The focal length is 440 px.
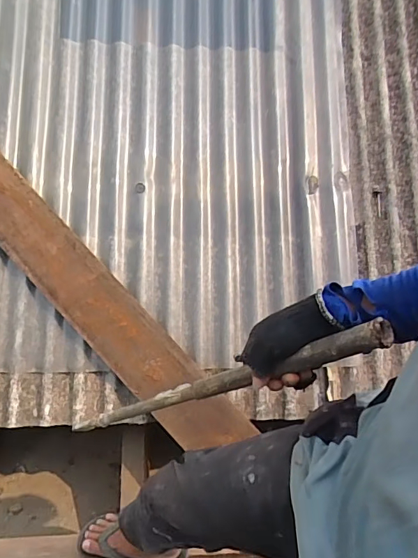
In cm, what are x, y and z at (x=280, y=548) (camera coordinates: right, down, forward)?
(9.4, 35.3, 57.5)

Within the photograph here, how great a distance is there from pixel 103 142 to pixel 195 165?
267 mm

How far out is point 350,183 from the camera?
121.9 cm

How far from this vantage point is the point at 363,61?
51.50 inches

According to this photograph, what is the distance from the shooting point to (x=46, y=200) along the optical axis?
117.6 cm

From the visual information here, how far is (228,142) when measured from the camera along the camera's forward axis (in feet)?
4.081

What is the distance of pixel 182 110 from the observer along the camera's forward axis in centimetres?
124.4

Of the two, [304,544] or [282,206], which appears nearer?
[304,544]

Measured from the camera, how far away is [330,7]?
4.347ft

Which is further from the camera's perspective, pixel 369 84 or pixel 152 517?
pixel 369 84

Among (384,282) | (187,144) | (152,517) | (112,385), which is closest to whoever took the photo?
(384,282)

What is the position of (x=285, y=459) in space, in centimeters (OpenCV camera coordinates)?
(9.7, 22.8, 55.3)

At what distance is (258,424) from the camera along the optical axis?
108.4 centimetres

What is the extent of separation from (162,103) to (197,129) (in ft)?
0.422

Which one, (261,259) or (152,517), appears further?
(261,259)

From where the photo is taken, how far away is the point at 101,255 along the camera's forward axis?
1139 mm

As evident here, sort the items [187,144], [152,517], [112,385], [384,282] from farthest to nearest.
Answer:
[187,144]
[112,385]
[152,517]
[384,282]

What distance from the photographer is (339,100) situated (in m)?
1.276

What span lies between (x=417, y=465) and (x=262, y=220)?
0.970 metres

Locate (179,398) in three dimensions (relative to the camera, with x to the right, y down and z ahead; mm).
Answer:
(-45, 178, 657)

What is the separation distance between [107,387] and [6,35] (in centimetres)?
98.7

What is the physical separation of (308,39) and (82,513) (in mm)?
1617

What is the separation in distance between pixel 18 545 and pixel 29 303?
57.9 cm
